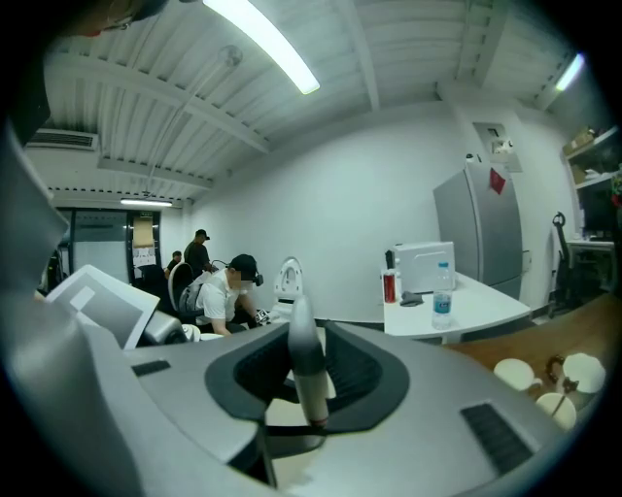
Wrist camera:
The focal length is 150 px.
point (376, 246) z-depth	1.50m
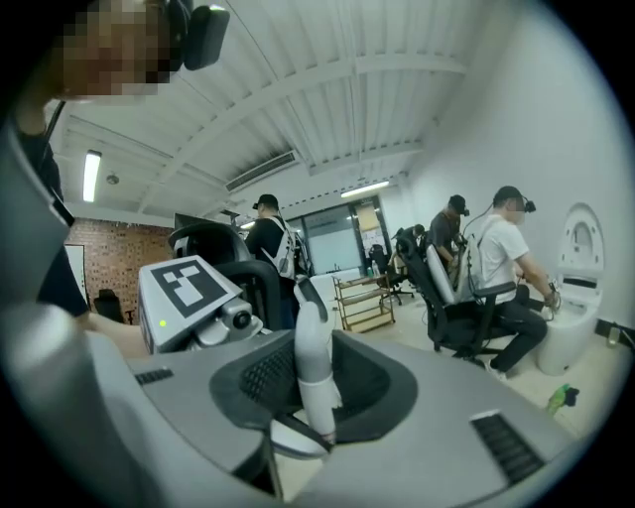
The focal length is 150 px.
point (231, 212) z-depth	1.64m
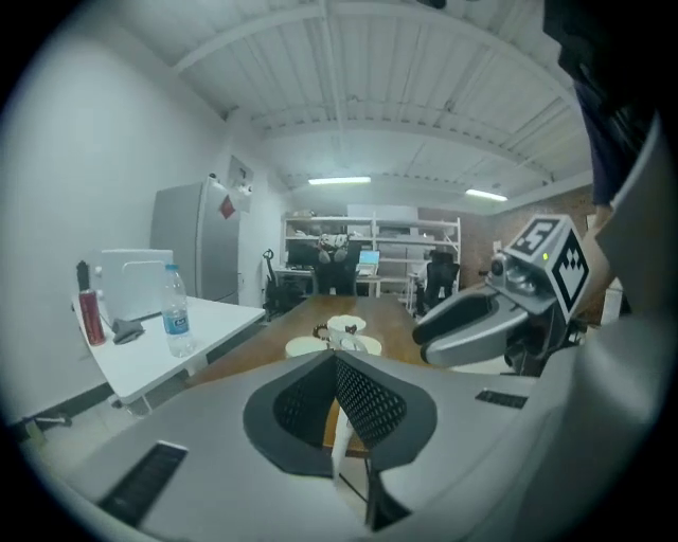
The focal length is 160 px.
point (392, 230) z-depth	3.82m
